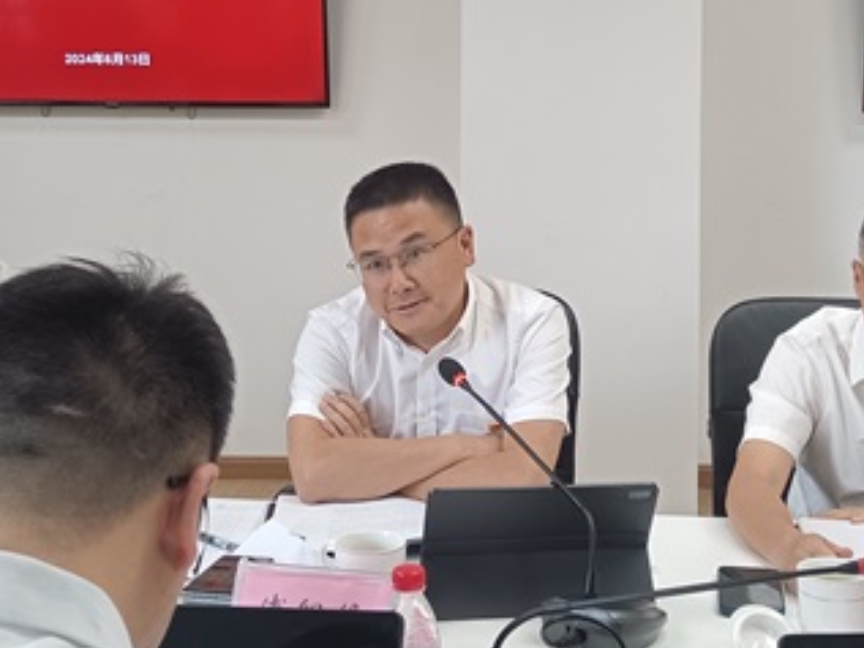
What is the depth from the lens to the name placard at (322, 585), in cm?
166.0
